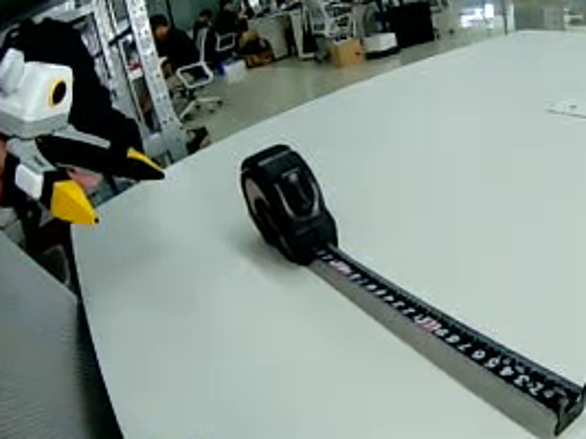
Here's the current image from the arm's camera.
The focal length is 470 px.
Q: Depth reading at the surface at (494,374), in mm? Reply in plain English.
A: Around 207 mm.
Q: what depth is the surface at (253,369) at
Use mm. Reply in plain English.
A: The depth is 288 mm.
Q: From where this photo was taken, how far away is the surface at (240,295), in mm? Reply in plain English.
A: Looks like 365 mm.
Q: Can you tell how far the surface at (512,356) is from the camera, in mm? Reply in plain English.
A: 211 mm, roughly.
